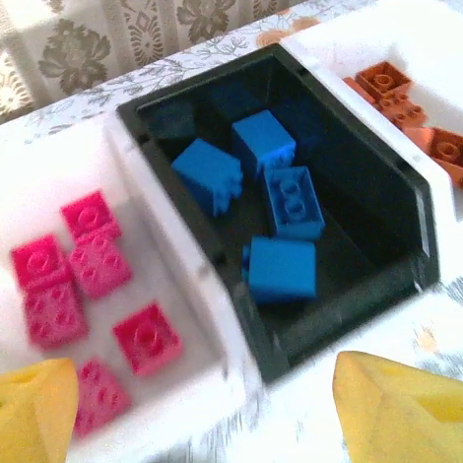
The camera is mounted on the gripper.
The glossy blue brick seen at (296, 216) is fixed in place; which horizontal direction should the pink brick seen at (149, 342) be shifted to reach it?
right
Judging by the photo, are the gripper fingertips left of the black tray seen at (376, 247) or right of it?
left
